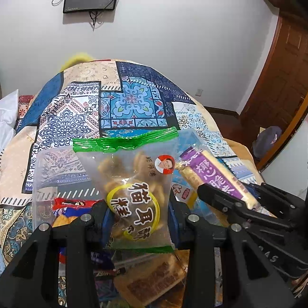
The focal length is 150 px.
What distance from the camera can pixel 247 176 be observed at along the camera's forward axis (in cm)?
30.3

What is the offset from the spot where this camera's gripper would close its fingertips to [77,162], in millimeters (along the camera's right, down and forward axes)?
(-130, -18, 112)

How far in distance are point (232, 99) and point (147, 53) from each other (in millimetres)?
1360

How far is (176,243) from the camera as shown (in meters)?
0.07

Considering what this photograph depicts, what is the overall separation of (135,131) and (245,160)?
0.33 m

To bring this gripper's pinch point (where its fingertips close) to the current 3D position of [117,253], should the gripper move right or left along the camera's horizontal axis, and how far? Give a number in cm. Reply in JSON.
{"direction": "left", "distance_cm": 1.9}

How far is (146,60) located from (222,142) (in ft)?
3.66

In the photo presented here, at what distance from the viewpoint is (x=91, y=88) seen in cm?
36.0

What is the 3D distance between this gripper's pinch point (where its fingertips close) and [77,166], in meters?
0.17

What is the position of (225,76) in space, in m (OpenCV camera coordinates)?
(0.873, -0.915, 1.422)

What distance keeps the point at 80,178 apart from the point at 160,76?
1.668 ft

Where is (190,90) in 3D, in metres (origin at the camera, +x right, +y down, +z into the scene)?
(0.418, -0.714, 1.498)

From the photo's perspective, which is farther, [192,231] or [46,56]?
[46,56]

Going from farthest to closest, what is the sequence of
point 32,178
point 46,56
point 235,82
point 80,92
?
point 235,82, point 46,56, point 80,92, point 32,178

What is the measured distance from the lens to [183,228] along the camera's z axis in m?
0.07

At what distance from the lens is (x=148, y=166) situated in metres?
0.09

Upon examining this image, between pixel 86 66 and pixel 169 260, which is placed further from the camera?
pixel 86 66

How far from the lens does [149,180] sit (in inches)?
3.55

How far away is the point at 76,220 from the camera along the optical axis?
68mm

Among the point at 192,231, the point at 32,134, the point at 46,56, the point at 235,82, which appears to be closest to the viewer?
the point at 192,231

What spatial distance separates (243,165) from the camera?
13.26 inches

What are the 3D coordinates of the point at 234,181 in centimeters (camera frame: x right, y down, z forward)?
(8.6, 2.9, 13.5)

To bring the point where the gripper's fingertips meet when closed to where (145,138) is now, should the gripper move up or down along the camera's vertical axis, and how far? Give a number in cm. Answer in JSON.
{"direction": "up", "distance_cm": 4.5}

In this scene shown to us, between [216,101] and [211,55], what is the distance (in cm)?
65.7

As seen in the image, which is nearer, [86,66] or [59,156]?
[59,156]

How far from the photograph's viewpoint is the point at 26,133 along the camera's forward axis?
10.13 inches

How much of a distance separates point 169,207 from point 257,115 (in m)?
2.14
